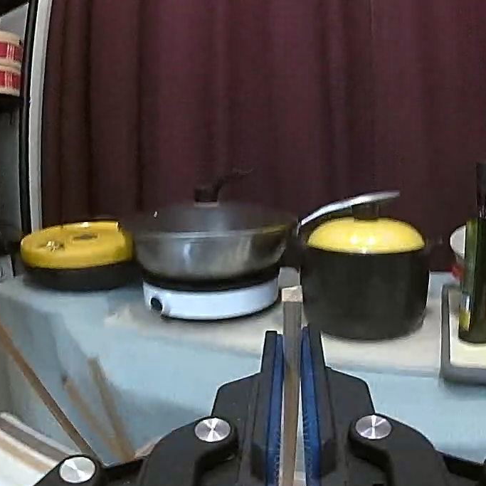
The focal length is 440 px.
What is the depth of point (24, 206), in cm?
105.6
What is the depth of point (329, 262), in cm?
66.3
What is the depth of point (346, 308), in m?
0.663
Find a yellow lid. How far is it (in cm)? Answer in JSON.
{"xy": [342, 235], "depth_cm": 66.7}
